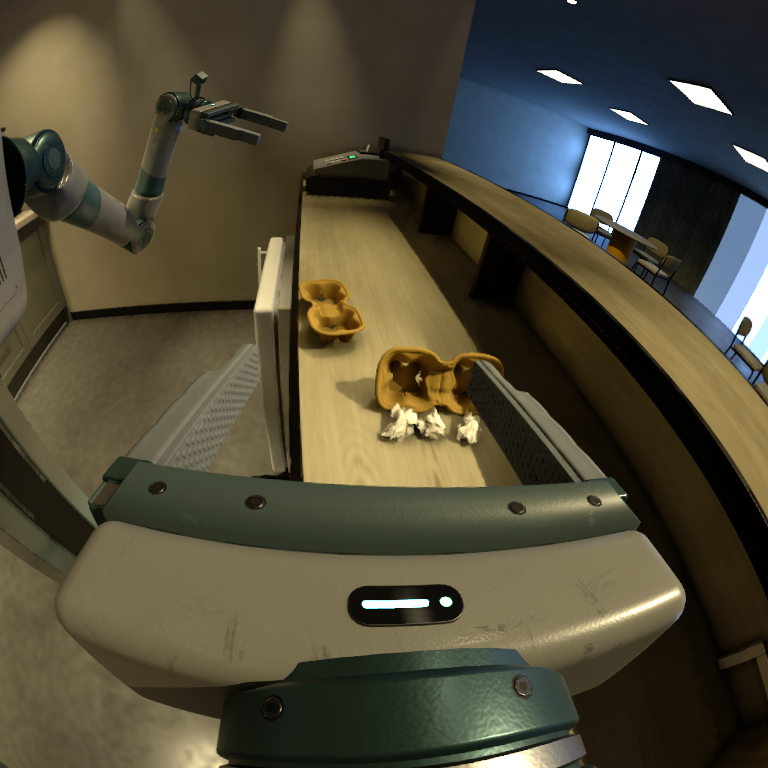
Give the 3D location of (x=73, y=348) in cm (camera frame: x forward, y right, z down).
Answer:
(168.4, -205.3, -23.5)

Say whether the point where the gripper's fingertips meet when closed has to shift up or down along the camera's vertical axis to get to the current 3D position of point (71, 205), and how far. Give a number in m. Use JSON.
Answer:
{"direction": "up", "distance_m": 0.302}

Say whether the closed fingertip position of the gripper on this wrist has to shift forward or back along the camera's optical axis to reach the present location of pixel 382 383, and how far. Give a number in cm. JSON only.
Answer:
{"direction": "forward", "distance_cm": 31.9}

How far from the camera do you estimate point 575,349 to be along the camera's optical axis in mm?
679

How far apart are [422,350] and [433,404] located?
87 millimetres

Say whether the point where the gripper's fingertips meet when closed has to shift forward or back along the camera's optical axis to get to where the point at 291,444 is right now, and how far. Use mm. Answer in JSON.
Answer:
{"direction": "forward", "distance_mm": 259}

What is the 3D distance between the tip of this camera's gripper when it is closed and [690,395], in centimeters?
40.8

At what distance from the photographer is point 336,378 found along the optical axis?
0.578 meters

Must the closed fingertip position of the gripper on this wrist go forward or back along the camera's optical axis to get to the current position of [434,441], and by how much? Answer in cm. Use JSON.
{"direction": "forward", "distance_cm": 30.3}

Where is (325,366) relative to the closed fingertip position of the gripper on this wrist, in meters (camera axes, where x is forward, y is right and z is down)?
(0.387, -0.089, -0.022)

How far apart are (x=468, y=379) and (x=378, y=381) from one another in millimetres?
164

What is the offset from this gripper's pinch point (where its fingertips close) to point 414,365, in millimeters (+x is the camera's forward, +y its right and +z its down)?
(359, 60, -22)

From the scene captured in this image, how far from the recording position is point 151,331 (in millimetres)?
1923

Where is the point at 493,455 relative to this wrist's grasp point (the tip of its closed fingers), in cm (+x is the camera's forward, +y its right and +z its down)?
(29.9, 17.6, 11.6)

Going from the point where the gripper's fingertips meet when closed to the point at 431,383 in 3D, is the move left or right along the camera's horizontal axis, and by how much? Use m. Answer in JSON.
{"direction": "right", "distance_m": 0.085}

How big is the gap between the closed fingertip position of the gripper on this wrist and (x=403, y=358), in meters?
0.328

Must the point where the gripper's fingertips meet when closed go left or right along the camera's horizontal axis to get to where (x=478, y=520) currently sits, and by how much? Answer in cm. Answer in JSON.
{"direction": "right", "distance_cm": 3.1}

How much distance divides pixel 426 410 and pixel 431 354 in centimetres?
8.7

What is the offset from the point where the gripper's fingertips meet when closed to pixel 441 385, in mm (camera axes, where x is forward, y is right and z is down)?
(346, 102, 10)

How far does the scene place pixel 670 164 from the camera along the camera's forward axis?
5.316 m
